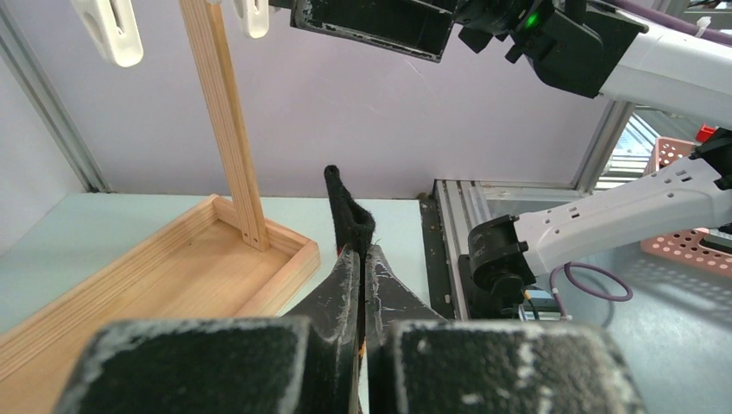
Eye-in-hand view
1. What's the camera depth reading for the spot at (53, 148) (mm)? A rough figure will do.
702
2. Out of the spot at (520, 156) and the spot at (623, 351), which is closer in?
spot at (623, 351)
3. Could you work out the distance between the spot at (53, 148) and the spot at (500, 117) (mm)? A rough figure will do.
848
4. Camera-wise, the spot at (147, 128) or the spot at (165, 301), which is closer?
spot at (165, 301)
